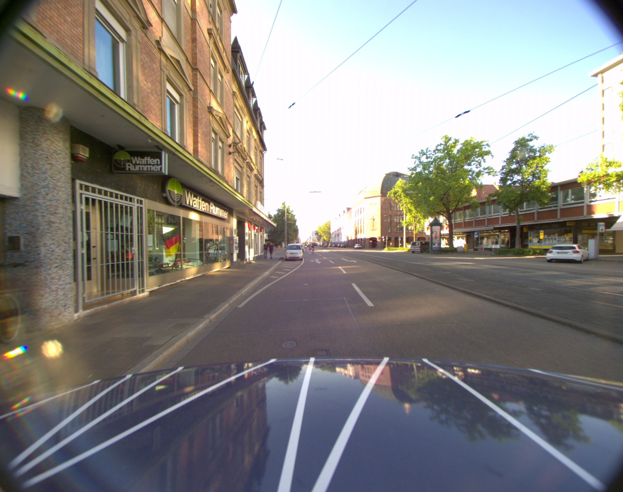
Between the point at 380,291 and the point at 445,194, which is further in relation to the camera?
the point at 445,194

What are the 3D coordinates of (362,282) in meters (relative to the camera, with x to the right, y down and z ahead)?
(2.03, 1.38, 8.91)

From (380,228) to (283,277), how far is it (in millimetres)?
59909

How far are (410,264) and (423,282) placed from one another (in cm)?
641

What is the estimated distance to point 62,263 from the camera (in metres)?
3.83

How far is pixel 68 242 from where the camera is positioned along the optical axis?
4.10 m

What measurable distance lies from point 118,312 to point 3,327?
186 cm

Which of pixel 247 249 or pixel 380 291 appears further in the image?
pixel 247 249

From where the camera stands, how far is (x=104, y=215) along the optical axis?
5.64m

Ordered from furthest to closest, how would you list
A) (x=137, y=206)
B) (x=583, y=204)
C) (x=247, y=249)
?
(x=583, y=204) → (x=247, y=249) → (x=137, y=206)

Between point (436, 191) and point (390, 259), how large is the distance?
743 inches

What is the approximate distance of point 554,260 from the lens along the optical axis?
61.1 ft

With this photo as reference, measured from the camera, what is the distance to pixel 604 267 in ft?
43.8

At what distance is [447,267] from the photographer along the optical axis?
1285 centimetres

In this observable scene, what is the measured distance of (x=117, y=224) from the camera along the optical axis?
5720 mm

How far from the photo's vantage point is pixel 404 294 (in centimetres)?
671

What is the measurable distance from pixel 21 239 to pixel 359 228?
79.2m

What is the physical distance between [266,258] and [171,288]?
1598cm

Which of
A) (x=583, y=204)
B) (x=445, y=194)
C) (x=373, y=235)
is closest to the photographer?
(x=583, y=204)

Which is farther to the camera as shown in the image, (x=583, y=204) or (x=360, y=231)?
(x=360, y=231)

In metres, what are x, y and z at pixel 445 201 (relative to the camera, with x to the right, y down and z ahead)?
(20.64, -7.28, 33.88)

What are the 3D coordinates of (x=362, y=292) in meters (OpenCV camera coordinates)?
(1.65, 1.45, 7.21)

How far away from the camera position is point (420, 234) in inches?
2658
